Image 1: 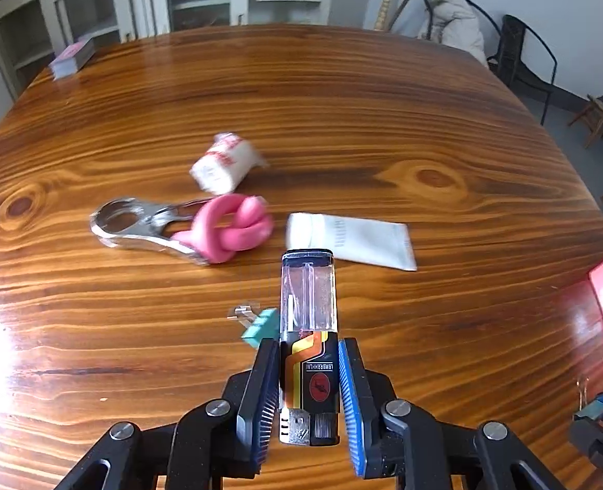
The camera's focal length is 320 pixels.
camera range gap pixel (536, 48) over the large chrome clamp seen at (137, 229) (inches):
56.3
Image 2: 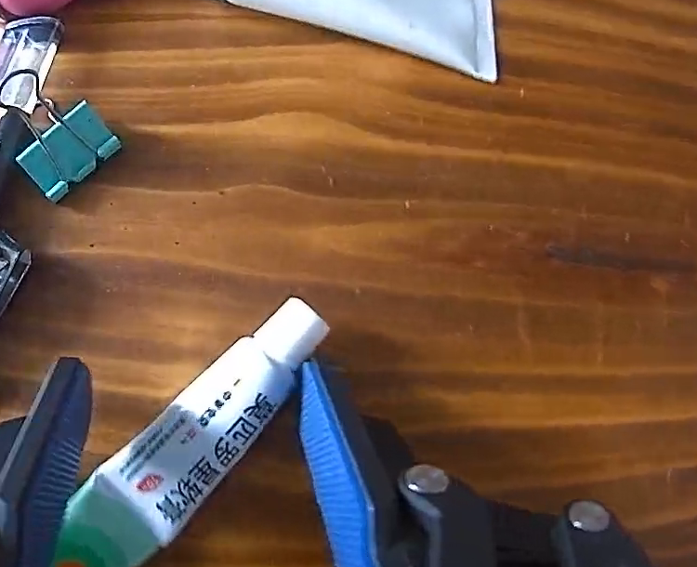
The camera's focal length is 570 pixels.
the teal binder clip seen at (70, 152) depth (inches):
5.4
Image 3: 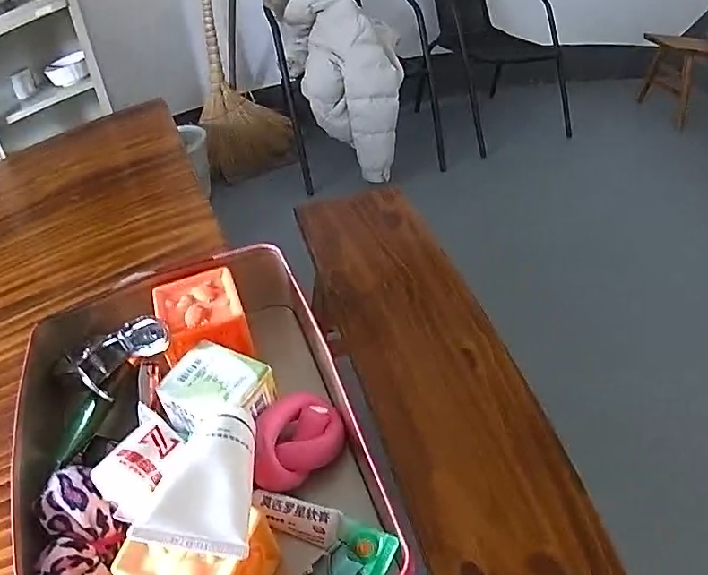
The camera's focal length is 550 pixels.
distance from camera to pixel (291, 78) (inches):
74.5
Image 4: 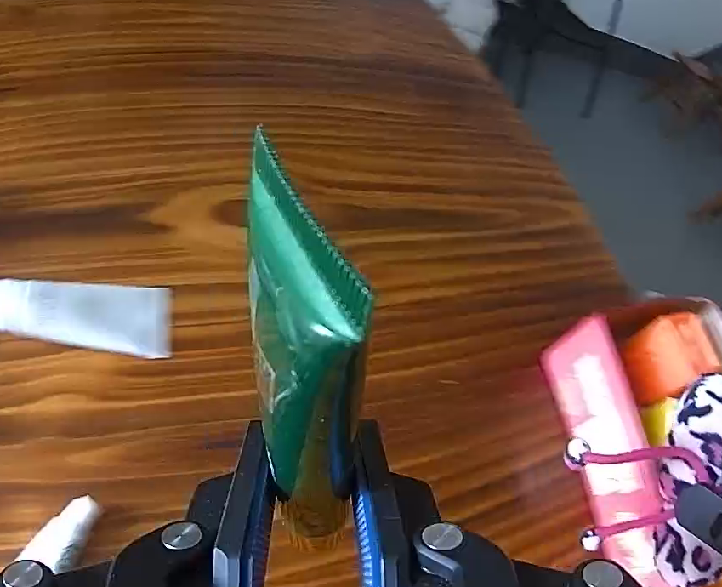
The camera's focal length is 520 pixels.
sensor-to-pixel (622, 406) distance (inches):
11.4
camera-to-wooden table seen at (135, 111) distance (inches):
14.7
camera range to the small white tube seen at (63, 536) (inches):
7.9
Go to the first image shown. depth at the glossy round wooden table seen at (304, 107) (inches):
14.0
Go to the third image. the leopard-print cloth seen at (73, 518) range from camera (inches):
9.1
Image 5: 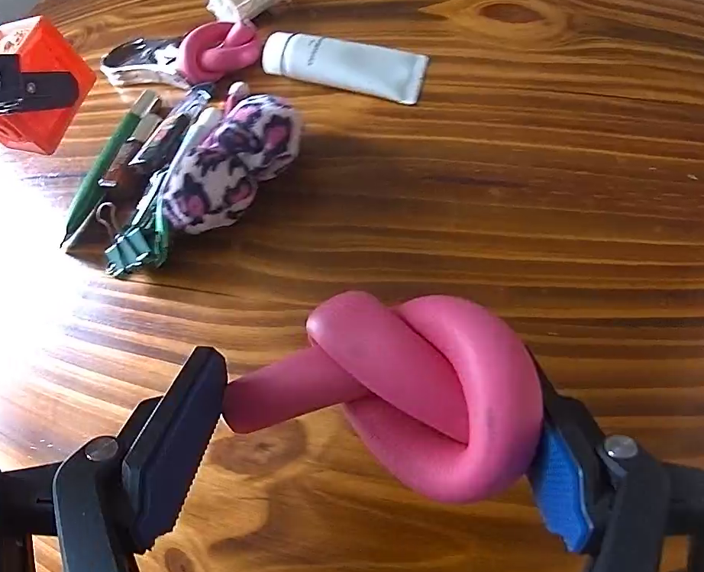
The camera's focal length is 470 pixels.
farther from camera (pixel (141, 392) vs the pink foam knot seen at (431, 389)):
pixel (141, 392)
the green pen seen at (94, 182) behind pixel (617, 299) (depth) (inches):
2.7
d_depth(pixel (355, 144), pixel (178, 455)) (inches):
6.6
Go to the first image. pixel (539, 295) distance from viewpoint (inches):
9.7
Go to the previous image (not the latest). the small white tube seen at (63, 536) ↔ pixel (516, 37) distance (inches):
105.7
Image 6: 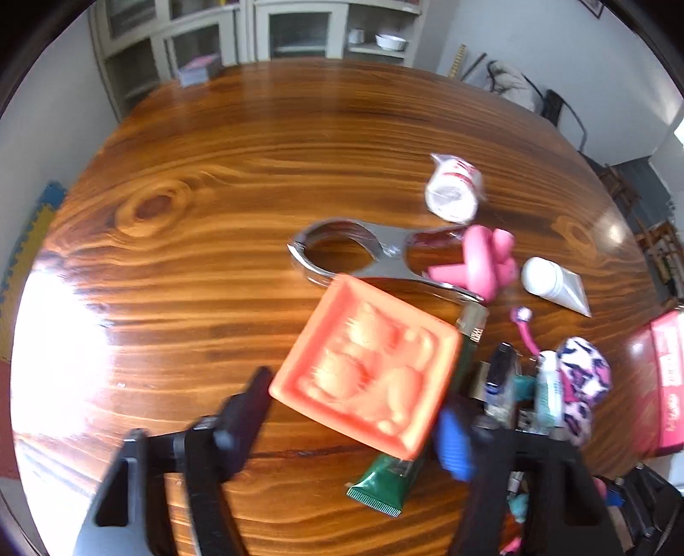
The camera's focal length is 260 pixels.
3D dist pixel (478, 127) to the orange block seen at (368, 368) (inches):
15.0
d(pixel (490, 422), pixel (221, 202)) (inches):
8.2
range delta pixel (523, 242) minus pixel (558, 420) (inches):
3.5
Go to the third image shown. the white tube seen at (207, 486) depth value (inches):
8.1
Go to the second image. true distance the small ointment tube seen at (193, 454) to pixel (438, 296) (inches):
2.8
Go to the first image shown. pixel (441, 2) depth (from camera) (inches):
50.4
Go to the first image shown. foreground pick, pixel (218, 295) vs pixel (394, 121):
pixel (218, 295)
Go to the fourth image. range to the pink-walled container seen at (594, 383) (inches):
12.4
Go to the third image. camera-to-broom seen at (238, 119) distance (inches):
78.4
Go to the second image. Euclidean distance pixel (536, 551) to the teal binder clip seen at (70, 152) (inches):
5.6
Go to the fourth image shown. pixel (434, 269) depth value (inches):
14.7
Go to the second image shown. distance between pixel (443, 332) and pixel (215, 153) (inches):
3.0
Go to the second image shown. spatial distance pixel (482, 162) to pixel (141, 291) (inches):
3.9
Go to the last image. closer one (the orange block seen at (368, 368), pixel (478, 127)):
orange block seen at (368, 368)
